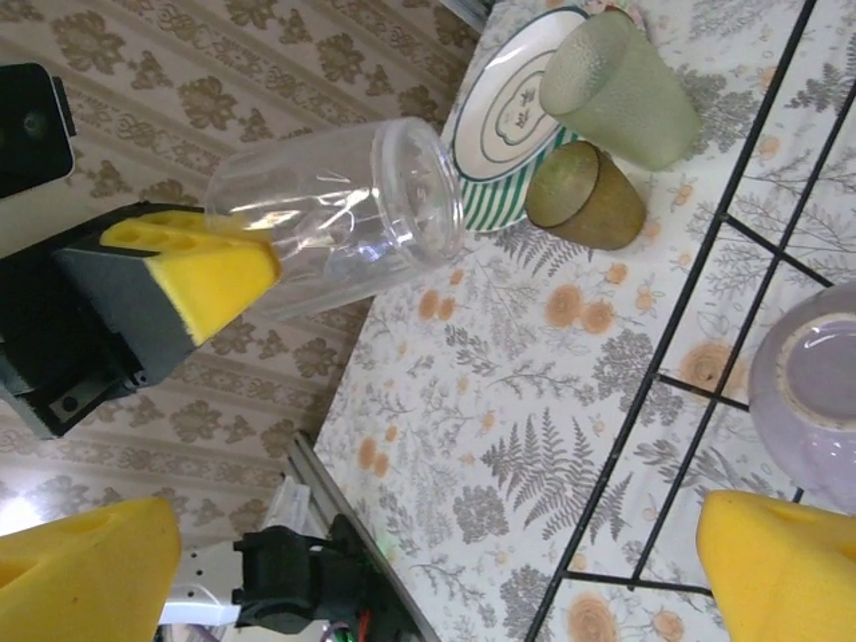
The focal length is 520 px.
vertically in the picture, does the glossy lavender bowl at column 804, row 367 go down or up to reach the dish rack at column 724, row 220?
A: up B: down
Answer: A
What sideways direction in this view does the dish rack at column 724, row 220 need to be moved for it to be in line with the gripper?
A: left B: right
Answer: A
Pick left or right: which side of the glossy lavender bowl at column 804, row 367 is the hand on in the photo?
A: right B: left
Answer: B
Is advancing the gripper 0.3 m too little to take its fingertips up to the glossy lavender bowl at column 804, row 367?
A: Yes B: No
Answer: B
